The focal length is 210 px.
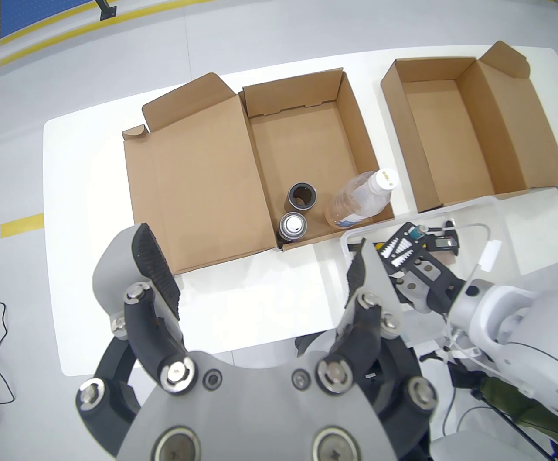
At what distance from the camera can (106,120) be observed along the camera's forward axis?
0.46m

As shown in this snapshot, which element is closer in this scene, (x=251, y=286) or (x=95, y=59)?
(x=251, y=286)

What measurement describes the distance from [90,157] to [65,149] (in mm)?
75

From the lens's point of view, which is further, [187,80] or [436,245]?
[187,80]

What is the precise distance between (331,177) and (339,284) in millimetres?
223

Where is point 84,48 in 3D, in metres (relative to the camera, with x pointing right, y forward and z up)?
(-1.371, 1.422, 1.409)

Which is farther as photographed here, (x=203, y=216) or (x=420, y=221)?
(x=420, y=221)

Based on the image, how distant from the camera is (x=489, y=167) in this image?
0.44 m

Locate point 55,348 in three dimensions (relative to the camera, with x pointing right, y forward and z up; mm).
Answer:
(-1246, 1139, -690)

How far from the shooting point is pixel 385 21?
141.2 centimetres

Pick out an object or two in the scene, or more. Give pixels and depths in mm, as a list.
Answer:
- tabletop (88, 219): 439 mm

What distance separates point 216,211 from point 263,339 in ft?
0.86

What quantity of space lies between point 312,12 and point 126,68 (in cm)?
141.0

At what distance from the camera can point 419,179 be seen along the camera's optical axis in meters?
0.41

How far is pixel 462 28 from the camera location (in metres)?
1.41

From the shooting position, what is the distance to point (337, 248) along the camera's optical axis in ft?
1.40

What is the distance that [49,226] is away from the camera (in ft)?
1.44

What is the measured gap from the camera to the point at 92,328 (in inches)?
16.22
